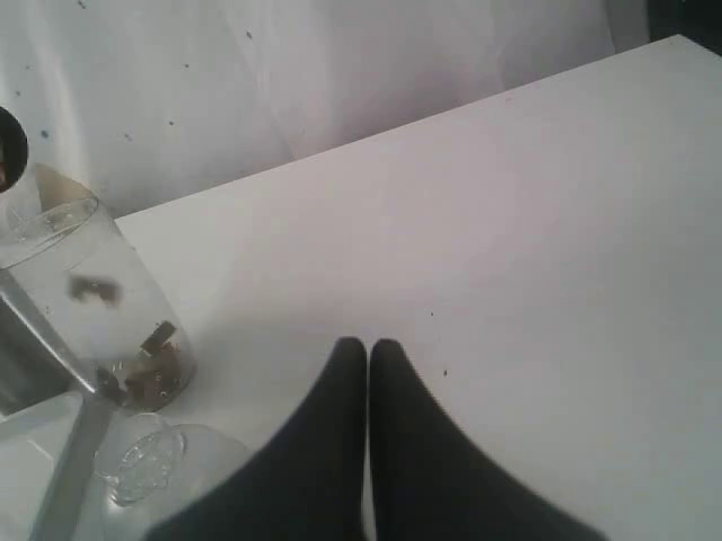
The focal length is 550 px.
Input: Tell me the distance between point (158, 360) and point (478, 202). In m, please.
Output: roughly 0.302 metres
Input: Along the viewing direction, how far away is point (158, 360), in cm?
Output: roughly 41.4 centimetres
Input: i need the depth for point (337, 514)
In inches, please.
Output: roughly 2.4 inches
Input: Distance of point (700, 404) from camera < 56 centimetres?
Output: yes
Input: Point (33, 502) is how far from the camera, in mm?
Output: roughly 385 millimetres
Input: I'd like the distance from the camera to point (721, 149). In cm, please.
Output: roughly 44.4 centimetres
